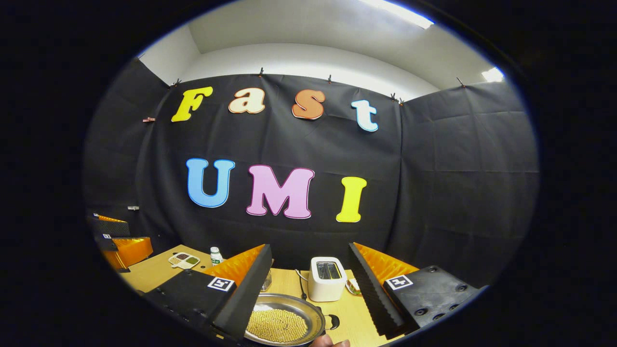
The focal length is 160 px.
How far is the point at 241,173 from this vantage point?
2.879 feet

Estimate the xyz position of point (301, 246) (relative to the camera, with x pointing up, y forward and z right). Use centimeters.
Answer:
(-48.4, 87.4, -5.2)

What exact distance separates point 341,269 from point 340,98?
126.1 centimetres

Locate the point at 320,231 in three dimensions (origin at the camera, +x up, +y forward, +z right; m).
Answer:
(-0.380, 0.900, 0.067)

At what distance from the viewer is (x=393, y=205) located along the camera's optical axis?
3.310 ft

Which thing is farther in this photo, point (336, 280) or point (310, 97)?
point (310, 97)

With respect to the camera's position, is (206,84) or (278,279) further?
(206,84)

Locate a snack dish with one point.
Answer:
[183,260]

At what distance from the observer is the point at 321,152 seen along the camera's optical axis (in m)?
0.968

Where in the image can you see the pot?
[284, 322]

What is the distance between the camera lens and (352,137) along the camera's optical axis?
1018mm

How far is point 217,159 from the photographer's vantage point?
0.849 meters

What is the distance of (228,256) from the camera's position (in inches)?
31.41

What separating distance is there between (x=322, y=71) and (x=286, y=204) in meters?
1.481

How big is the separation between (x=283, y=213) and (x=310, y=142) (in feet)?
1.714

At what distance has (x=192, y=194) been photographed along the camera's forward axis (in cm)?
76.8

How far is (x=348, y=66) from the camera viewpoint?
1340mm

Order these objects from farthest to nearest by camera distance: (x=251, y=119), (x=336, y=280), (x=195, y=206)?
1. (x=251, y=119)
2. (x=195, y=206)
3. (x=336, y=280)

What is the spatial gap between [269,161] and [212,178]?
1.273 feet
